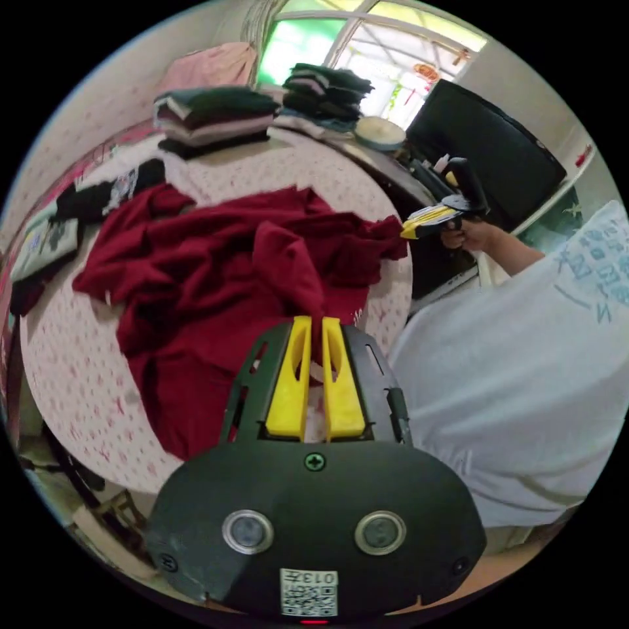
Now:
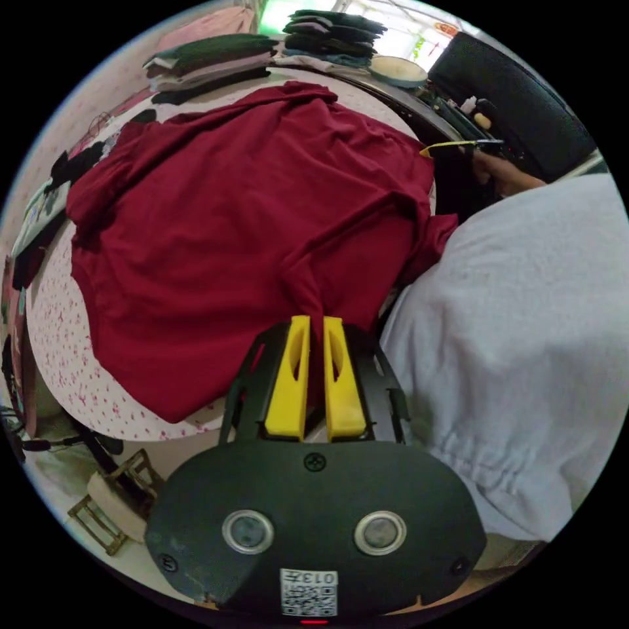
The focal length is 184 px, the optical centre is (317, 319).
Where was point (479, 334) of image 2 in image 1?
[442, 402]
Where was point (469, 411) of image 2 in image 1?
[439, 446]
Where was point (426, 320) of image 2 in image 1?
[409, 393]
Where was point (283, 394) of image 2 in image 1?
moved
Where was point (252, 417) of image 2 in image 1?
on the gripper
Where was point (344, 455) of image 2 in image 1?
on the gripper
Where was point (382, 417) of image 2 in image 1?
on the gripper
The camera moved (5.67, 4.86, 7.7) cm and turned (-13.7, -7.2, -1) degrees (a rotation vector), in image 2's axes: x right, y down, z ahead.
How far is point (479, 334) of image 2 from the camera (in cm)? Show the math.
Same point in image 1: (442, 402)
Lens distortion: too large to triangulate
Depth by eye ≈ 9.6 cm
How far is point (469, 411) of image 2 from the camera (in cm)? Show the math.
Same point in image 1: (439, 446)
Lens distortion: too large to triangulate
Depth by eye ≈ 8.6 cm
